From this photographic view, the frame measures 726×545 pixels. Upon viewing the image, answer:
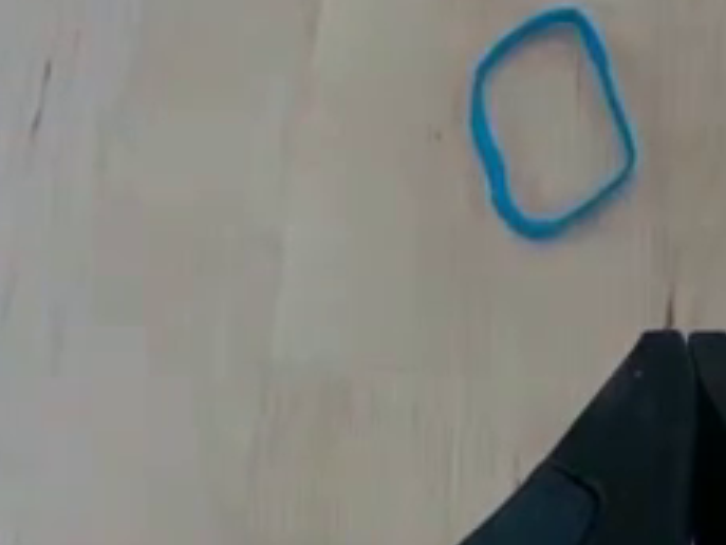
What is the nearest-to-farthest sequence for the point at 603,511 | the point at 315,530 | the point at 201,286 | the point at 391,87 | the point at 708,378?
the point at 603,511, the point at 708,378, the point at 315,530, the point at 201,286, the point at 391,87

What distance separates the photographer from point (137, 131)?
276mm

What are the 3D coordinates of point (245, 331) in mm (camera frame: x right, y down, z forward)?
(-26, 14, 254)

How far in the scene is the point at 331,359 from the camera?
25.1cm

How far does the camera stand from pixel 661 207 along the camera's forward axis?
10.47 inches

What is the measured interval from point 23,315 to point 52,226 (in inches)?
0.90

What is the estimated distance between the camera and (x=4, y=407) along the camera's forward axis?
0.248 meters

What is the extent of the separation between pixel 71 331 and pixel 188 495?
0.048 m

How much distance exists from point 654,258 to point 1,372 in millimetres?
158

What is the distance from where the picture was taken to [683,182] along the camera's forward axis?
0.269 meters

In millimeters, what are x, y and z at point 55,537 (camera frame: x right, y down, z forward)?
(-63, 56, 237)

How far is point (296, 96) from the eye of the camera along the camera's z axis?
0.917ft

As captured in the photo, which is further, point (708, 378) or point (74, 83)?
point (74, 83)

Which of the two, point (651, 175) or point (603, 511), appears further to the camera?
point (651, 175)

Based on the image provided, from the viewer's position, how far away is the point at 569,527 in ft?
0.211

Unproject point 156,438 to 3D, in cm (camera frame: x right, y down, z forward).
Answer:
(-4.4, 3.7, 24.5)

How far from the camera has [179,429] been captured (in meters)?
0.246

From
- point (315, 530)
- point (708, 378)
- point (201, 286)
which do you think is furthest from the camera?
point (201, 286)

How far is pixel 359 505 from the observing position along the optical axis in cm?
23.8

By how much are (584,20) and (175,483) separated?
164mm

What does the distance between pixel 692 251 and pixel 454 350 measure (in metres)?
0.069

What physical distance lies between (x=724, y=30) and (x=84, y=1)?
18.1 centimetres

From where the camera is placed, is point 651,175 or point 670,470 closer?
point 670,470
